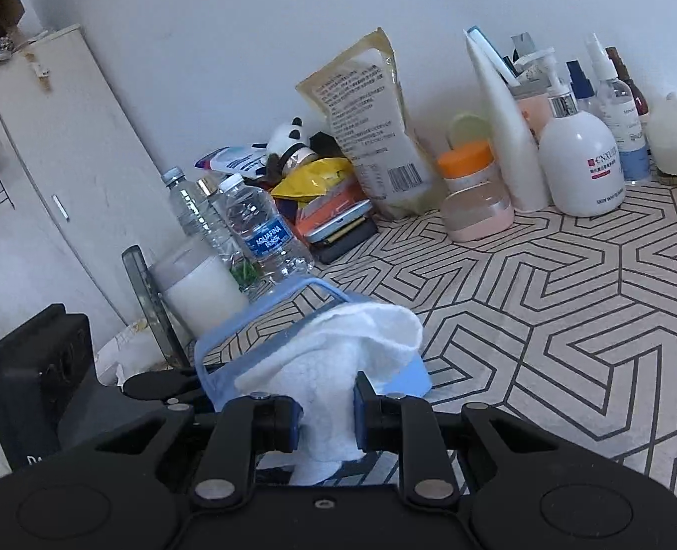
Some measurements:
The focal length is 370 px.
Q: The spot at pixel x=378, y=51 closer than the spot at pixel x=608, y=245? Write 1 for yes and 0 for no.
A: 0
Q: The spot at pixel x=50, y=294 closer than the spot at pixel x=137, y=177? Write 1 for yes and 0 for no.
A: 1
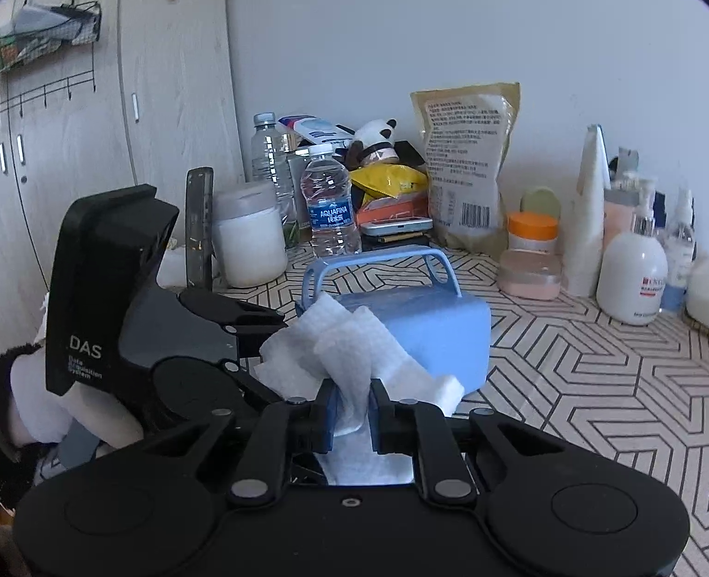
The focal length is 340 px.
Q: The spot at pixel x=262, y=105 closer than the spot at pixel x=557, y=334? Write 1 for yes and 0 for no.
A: 0
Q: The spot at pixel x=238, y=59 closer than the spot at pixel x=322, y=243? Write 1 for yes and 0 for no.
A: 0
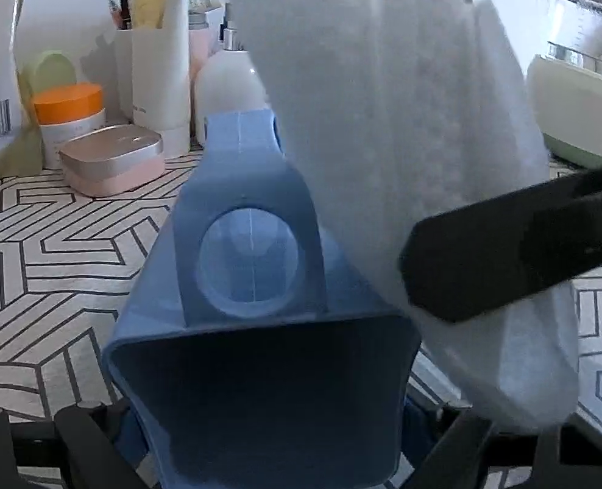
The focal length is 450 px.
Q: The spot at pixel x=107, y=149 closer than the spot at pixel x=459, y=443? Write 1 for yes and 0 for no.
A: 0
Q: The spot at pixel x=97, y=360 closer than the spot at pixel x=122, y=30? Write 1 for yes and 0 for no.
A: 1
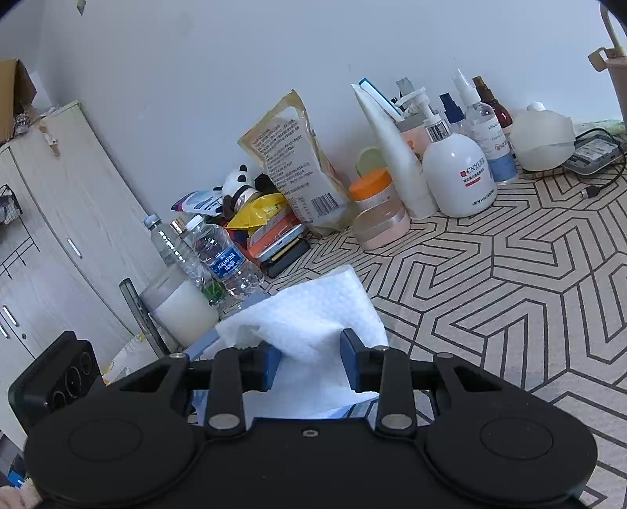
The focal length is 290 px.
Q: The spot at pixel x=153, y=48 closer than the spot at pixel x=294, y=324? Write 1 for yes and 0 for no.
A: 0
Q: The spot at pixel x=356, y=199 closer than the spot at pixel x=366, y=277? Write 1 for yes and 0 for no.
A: 0
